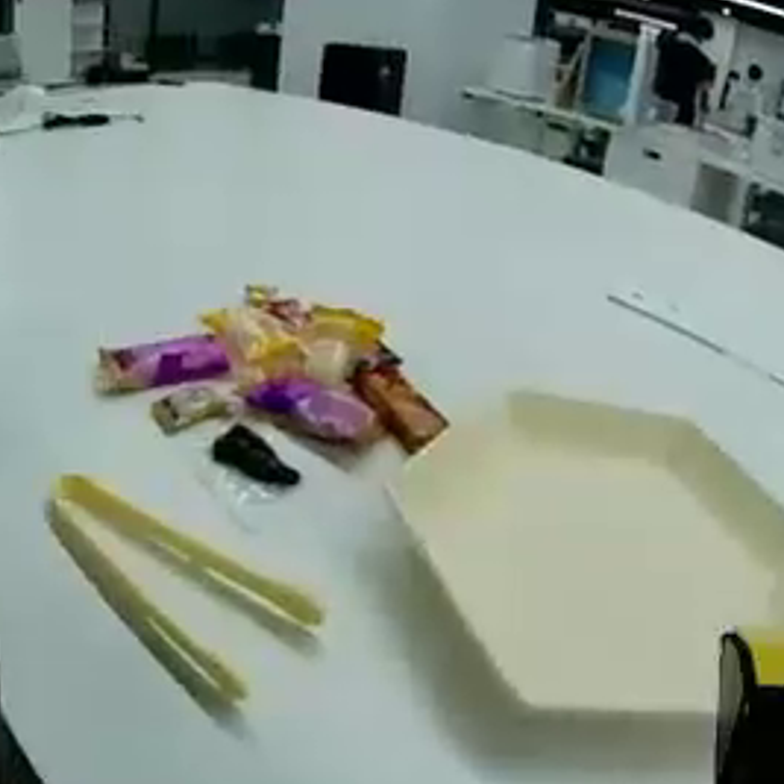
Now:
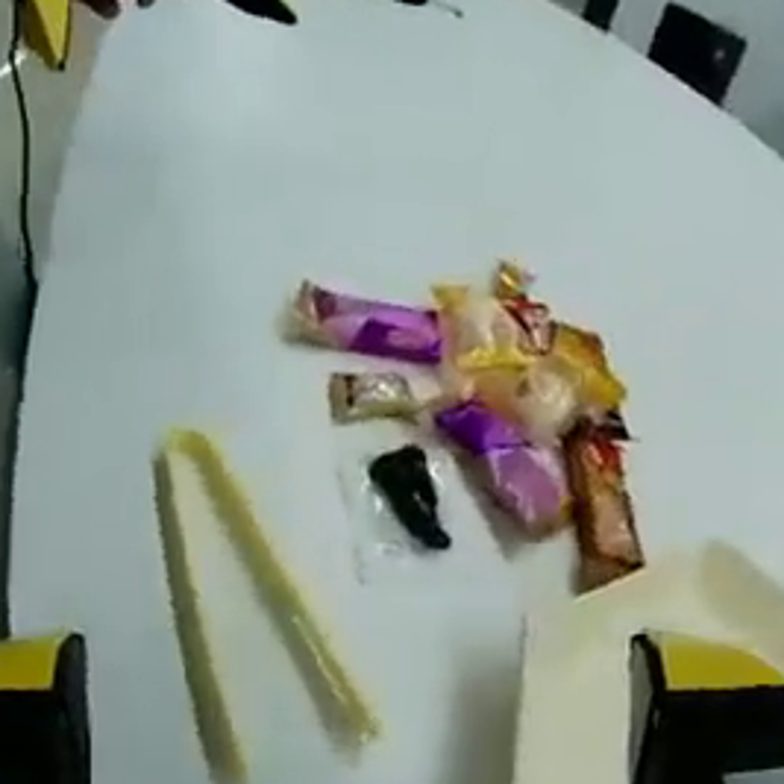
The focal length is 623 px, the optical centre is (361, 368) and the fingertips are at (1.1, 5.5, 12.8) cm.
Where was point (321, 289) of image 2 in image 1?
[115, 350]
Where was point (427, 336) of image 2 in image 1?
[212, 351]
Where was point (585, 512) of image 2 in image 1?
[393, 418]
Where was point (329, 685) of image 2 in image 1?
[263, 606]
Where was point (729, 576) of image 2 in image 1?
[540, 411]
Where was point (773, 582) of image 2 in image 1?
[583, 402]
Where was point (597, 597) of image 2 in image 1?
[425, 458]
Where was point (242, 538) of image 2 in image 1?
[141, 536]
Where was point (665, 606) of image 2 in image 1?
[491, 451]
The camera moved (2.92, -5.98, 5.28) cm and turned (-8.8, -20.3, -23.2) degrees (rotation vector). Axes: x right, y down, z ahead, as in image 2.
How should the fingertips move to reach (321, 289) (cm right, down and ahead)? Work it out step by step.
Match in image 1: (115, 350)
Lens distortion: too large to triangulate
Depth by eye ≈ 32.8 cm
Right of the camera = (x - centre x) · depth / focal length = (321 - 361) · 32.8 / 623 = -2.1 cm
Down from the camera = (y - centre y) · depth / focal length = (289 - 368) · 32.8 / 623 = -4.2 cm
Offset = (right, down, depth) - fingertips = (-2.1, -4.2, 32.8) - (1.1, 5.5, 12.8) = (-3.2, -9.7, 20.0) cm
If I closed now, would that point be between the fingertips? no
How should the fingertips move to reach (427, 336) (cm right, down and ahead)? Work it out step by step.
Match in image 1: (212, 351)
Lens distortion: small
Corrected for the turn = (212, 351) rotated by (8.8, 20.3, 23.2) degrees = (468, 243)
Shift in y = 243 - 336 = -93 px
Pixels from centre = 243 - 368 = -125 px
Depth = (focal length · move down - pixels from centre · move ahead) / shift = (623 · (-5.98) - (-125) · 5.28) / (-93) = (-3725.54 - (-660)) / (-93) = -3065.54 / (-93) = 33.0 cm
Right of the camera = (x - centre x) · depth / focal length = (427 - 361) · 33.0 / 623 = 3.5 cm
Down from the camera = (y - centre y) · depth / focal length = (336 - 368) · 33.0 / 623 = -1.7 cm
Offset = (right, down, depth) - fingertips = (3.5, -1.7, 33.0) - (1.1, 5.5, 12.8) = (2.4, -7.2, 20.2) cm
If I closed now, would that point be between the fingertips? no
